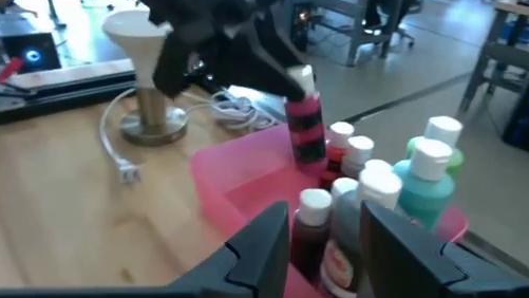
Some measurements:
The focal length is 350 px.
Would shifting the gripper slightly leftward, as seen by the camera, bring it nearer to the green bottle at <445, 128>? no
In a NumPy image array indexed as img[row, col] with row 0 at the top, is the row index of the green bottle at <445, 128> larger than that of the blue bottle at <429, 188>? no
